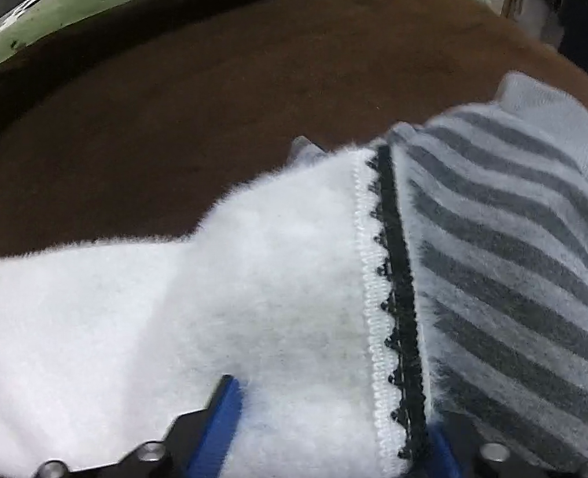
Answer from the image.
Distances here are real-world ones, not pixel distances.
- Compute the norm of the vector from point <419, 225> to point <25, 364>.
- Approximately 21.2 cm
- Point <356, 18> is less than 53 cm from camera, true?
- Yep
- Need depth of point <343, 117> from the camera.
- Approximately 21.6 cm
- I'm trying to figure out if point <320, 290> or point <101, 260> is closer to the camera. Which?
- Point <320, 290>
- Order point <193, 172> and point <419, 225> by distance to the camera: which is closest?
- Point <419, 225>
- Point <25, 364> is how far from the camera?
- Approximately 14.8 cm
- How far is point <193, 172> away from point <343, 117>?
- Approximately 9.8 cm
